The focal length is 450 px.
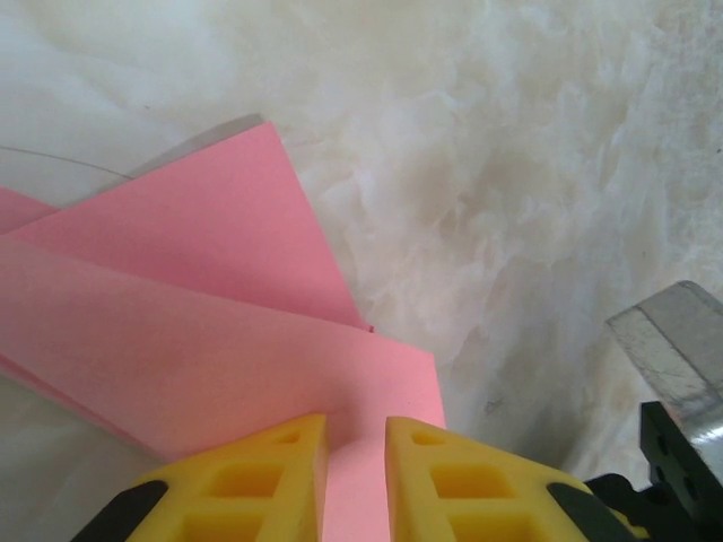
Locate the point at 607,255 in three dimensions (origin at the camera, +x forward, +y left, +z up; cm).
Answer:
(21.3, -12.2, 0.9)

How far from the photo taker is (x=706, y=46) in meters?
0.297

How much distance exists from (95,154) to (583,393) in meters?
0.210

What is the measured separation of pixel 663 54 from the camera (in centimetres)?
25.1

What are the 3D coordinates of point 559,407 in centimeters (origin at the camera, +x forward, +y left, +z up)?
(18.9, -8.8, -5.7)

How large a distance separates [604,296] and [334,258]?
0.161 m

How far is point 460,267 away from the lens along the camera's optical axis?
0.143 metres

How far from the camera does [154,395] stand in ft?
0.277

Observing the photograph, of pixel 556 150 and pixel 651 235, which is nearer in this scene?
pixel 556 150

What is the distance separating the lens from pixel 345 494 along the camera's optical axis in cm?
10.4

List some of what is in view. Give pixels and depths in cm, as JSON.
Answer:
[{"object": "pale marbled table", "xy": [508, 169], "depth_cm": 15.8}]

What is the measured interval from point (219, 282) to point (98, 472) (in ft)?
0.135

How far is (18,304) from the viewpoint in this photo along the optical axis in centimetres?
7.2

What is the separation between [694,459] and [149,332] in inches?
5.69

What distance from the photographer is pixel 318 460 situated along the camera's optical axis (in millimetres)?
78

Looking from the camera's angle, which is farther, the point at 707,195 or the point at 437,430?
the point at 707,195

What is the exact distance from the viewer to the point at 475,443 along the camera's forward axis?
0.077m

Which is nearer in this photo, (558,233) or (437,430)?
(437,430)
